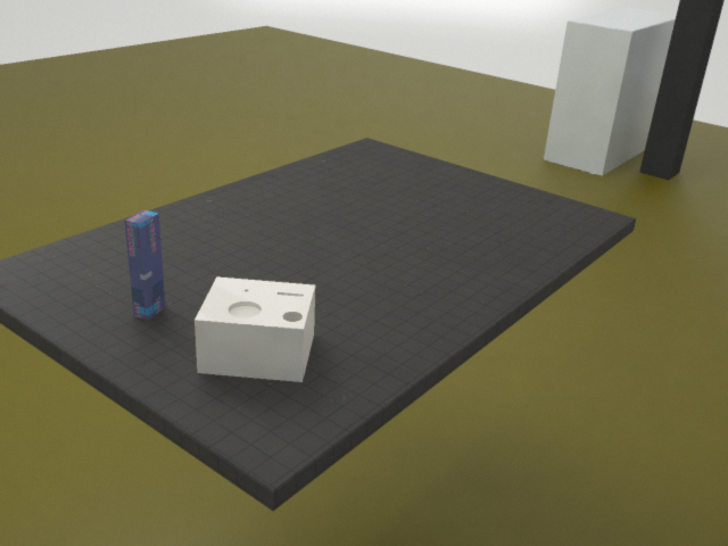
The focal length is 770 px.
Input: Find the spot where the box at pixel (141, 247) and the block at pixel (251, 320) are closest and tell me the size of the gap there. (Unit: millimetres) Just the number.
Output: 95
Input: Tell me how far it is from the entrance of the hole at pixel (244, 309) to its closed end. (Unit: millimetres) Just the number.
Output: 7
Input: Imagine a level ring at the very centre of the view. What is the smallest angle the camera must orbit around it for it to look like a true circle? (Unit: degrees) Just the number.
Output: 62
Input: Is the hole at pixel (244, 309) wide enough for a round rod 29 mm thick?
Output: yes
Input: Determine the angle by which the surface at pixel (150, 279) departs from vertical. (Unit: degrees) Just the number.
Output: 0
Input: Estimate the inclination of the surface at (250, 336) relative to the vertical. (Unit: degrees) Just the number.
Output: 0
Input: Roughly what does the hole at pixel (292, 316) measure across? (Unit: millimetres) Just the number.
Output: 26
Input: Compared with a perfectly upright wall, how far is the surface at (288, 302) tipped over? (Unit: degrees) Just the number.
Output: 88
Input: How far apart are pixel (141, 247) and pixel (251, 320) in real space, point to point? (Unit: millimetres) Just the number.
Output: 203
